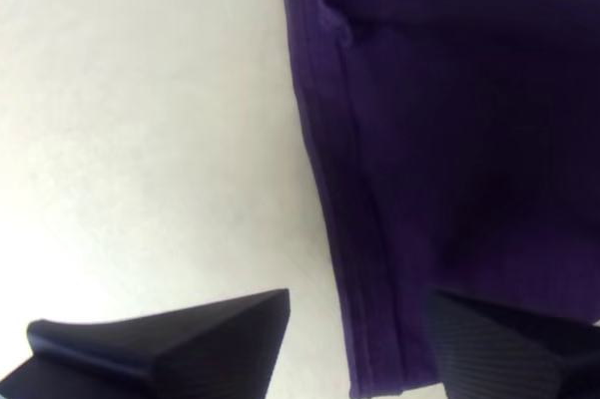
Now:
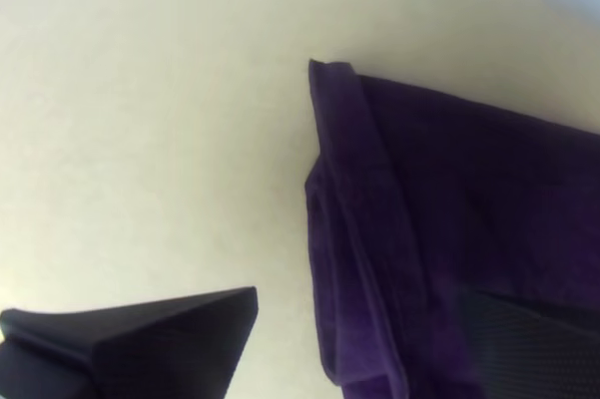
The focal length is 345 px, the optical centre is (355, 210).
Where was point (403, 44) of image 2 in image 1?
out of view
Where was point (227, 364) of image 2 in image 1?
on the gripper
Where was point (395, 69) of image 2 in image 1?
out of view
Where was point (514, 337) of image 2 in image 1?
on the gripper
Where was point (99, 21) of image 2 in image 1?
out of view
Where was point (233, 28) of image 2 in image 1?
out of view
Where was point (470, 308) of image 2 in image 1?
on the gripper
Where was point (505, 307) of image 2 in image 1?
on the gripper
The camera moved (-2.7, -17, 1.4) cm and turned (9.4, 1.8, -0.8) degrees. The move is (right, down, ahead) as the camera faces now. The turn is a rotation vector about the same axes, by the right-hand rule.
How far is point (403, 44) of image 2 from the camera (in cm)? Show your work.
Match in image 1: out of view, so can't triangulate
Depth ≈ 21.3 cm
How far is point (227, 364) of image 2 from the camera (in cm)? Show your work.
Match in image 1: it moves with the camera, so can't triangulate
Depth ≈ 8.6 cm
